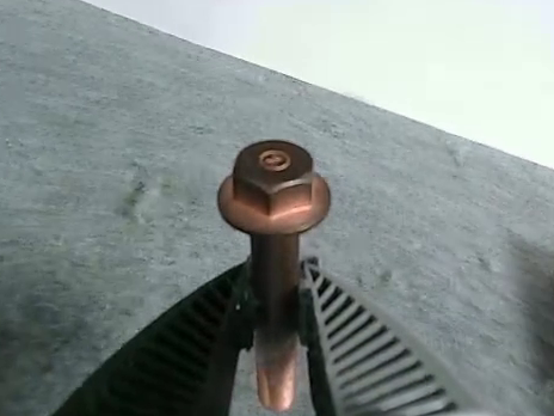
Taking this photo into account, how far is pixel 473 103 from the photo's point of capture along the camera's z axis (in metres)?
0.445

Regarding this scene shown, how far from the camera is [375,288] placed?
292 mm

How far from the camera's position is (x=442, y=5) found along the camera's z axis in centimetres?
40.3

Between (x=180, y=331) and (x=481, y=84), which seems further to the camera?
(x=481, y=84)

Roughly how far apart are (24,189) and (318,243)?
0.156 m

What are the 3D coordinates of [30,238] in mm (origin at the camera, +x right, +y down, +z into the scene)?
(-113, 14, 253)

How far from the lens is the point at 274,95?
42.1cm

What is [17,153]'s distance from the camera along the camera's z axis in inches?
11.50

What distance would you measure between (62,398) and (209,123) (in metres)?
0.209

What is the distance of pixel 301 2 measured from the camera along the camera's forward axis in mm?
418

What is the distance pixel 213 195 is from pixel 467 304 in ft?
0.518

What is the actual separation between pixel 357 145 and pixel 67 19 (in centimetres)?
24.1

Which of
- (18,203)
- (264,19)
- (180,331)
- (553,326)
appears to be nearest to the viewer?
(180,331)

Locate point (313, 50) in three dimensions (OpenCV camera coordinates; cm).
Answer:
(3.0, -12.9, 43.9)

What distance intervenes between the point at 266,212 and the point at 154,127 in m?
0.265

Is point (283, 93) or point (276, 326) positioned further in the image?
point (283, 93)

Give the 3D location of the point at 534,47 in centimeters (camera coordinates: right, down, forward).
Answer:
(19.9, -12.4, 41.0)

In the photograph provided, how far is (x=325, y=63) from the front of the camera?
1.457ft

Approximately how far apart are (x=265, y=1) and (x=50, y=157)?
0.709 ft

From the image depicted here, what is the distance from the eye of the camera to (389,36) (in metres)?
0.423

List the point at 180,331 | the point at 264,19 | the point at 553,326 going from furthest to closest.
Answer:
the point at 264,19
the point at 553,326
the point at 180,331

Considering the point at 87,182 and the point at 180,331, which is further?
the point at 87,182

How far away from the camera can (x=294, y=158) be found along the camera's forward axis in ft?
0.313
